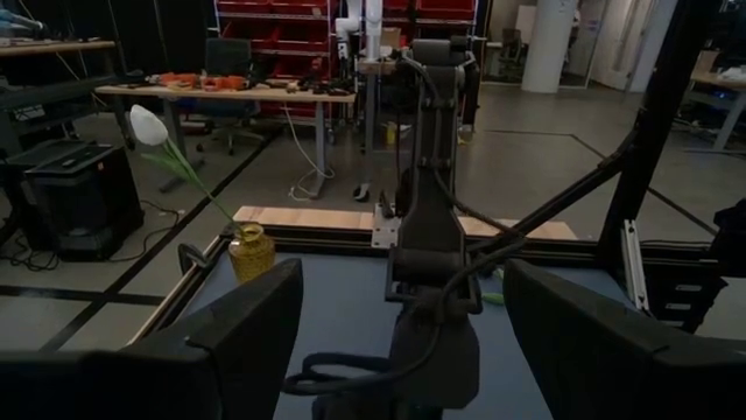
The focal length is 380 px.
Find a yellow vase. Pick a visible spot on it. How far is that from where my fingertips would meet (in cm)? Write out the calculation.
Where the fingertips would meet: at (410, 279), depth ~ 11.0 cm
Yellow vase: at (252, 245), depth ~ 59.2 cm
Ahead = object depth - fingertip depth = 59.2 - 11.0 = 48.2 cm
Right of the fingertips ~ -20.3 cm
Down from the fingertips ~ 3.1 cm
Straight-line distance = sqrt(ahead**2 + right**2 + down**2) = sqrt(48.2**2 + (-20.3)**2 + 3.1**2) = 52.4 cm
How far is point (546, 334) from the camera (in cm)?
8.5
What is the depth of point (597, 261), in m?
0.699
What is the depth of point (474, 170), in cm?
334.9
